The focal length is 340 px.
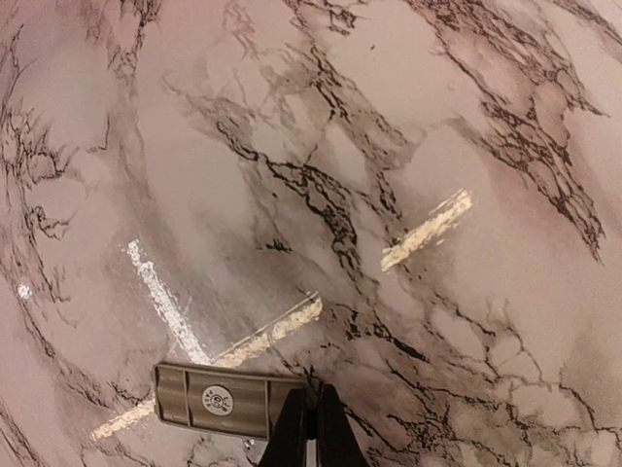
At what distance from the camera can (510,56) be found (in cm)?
9.7

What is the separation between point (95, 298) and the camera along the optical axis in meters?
0.112

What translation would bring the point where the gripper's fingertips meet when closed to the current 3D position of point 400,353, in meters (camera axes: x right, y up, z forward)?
(0.028, 0.014, 0.001)

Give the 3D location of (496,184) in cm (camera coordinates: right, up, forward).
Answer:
(6.2, 1.5, 9.5)

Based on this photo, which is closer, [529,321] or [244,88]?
[529,321]

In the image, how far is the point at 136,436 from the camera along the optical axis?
0.346 feet

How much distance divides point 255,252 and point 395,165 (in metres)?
0.051

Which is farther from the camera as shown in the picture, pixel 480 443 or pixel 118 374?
pixel 118 374

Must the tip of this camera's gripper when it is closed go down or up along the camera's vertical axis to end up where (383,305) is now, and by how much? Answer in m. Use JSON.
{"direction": "up", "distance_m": 0.029}

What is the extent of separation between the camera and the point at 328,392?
86mm

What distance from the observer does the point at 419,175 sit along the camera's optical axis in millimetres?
99

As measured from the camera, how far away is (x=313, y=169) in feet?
0.341

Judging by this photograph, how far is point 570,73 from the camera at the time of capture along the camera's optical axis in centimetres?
9.3

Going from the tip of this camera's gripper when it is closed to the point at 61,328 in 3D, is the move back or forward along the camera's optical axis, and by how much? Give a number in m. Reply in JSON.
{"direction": "forward", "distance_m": 0.020}

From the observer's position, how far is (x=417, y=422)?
9.2 centimetres

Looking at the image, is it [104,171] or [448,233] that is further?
[104,171]

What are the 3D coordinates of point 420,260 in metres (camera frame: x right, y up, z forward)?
(0.035, -0.009, 0.097)

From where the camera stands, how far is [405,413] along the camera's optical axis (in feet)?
0.305

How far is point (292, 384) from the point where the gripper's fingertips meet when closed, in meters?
0.008

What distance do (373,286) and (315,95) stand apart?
0.065m

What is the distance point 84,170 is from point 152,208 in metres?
0.042

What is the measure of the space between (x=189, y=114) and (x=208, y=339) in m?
0.079

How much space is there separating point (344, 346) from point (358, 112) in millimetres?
74

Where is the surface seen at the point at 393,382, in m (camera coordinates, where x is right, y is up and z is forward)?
(0.028, -0.047, 0.095)

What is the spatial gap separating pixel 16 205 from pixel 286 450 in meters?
0.165
